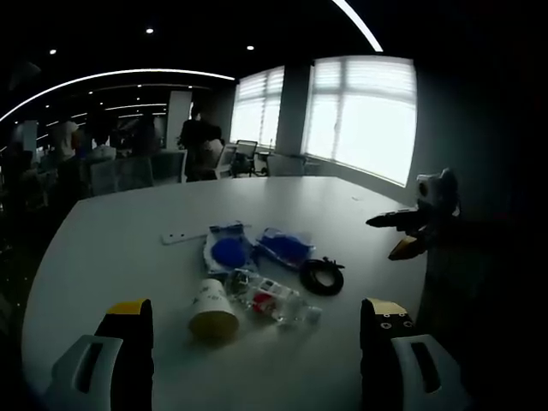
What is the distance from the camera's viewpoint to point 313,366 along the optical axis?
0.641ft

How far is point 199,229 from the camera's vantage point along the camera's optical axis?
0.518 metres

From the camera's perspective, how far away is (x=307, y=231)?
1.872ft

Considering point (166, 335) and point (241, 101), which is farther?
point (241, 101)

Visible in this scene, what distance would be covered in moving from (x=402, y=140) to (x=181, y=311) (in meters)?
2.293

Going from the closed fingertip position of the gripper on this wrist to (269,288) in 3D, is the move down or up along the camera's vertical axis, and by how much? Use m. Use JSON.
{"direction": "down", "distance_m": 0.071}

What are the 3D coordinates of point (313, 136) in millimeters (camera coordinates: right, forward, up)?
(741, 2523, 1219)

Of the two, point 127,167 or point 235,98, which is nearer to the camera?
point 127,167

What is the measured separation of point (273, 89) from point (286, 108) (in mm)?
671

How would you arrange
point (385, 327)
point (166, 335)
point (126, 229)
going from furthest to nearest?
point (126, 229)
point (166, 335)
point (385, 327)

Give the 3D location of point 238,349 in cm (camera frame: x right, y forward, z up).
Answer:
(-4.1, 21.9, -20.3)

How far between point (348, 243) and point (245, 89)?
4450 millimetres

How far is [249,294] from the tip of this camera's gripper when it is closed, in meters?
0.189

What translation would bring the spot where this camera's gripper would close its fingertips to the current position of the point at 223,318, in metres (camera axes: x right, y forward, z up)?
(-0.059, 0.104, -0.097)

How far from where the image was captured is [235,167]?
2.494 meters

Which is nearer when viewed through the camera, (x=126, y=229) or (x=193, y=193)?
(x=126, y=229)

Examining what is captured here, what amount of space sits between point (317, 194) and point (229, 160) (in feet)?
5.374

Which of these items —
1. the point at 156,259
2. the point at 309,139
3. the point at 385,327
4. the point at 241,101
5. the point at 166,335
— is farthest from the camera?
the point at 241,101

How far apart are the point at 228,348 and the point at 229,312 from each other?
66 mm

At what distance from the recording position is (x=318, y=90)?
7.224 feet

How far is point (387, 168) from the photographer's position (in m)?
1.714

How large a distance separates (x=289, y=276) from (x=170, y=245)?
0.313m

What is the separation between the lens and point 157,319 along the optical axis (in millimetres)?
234

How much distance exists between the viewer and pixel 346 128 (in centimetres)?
204.6

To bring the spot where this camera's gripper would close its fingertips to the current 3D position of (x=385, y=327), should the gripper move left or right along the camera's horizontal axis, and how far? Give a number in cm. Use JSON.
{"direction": "right", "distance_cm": 6.3}

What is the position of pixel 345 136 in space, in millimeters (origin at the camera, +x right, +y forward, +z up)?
(1073, 2093, 1066)

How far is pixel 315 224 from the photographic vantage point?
62.1cm
